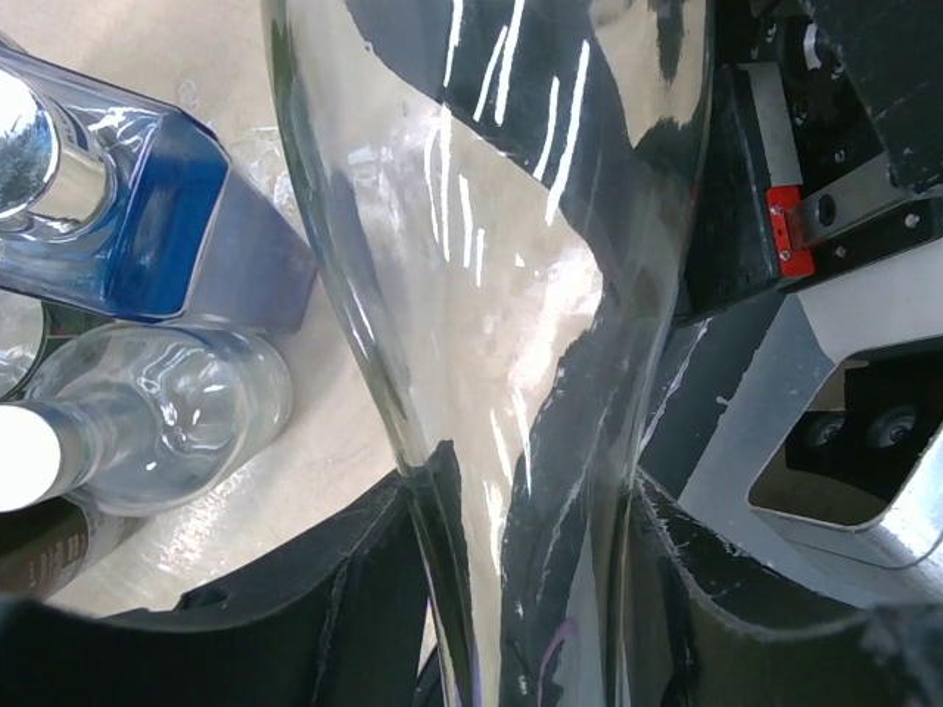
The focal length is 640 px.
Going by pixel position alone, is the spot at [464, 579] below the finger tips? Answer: yes
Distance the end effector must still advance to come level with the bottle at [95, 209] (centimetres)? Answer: 4.9
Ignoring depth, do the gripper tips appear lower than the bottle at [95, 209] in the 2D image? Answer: yes
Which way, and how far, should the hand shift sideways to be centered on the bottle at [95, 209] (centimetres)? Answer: left: 10.5
